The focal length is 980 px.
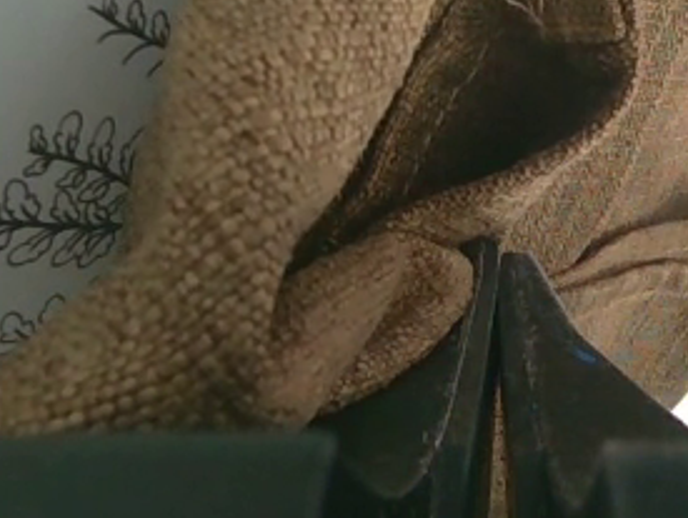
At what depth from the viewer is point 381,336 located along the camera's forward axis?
0.343 ft

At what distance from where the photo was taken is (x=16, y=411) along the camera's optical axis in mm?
76

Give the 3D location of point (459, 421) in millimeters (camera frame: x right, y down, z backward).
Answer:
(10, 14, -84)

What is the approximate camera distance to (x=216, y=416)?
0.082m

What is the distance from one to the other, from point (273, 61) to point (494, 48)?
4.1 centimetres

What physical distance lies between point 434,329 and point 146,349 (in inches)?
1.47

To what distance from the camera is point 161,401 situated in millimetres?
79

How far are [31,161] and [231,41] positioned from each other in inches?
0.69

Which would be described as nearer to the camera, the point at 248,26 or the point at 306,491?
the point at 306,491

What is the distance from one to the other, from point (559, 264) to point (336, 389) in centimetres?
9.0

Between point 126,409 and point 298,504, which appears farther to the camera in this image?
point 126,409

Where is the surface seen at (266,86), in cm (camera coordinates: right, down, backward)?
(-0.6, -1.4, -7.9)

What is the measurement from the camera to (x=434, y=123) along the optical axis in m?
0.111

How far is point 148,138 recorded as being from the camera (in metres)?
0.083

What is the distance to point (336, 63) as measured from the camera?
0.081 m

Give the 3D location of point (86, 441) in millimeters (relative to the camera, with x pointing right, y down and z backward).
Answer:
(-9, 6, -36)

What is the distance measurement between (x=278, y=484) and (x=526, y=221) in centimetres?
12.1

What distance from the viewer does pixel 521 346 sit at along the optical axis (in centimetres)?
10.0

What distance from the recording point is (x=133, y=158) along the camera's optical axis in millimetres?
87
